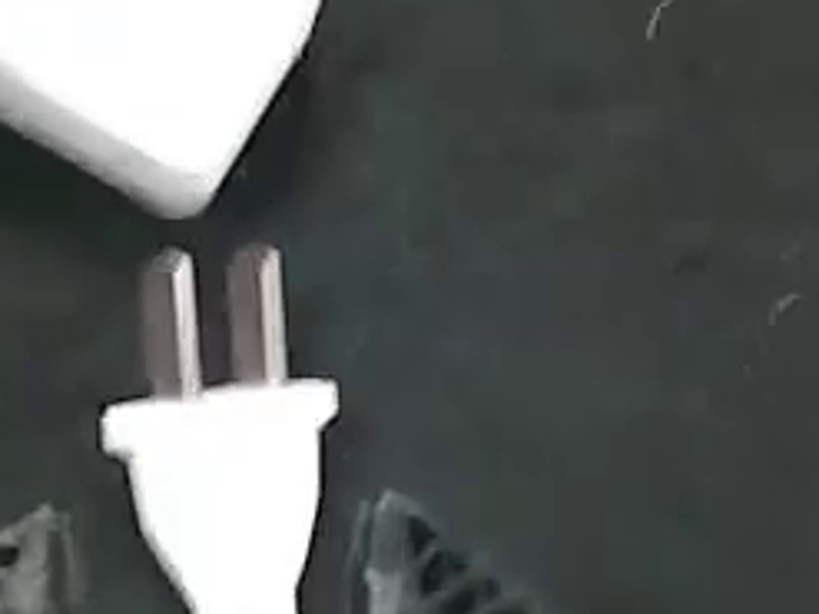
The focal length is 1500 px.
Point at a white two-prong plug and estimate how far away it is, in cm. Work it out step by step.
Pixel: (223, 459)
Endpoints: (135, 490), (316, 511)
Size in the image = sqrt((316 - 135)^2 + (511 - 490)^2) = 182 px
Real size ≈ 1.8 cm
Depth = focal length * real size / size in the image = 1500 * 1.8 / 182 = 14.8 cm
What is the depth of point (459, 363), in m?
0.167
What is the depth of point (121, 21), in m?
0.152
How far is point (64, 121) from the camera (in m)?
0.156
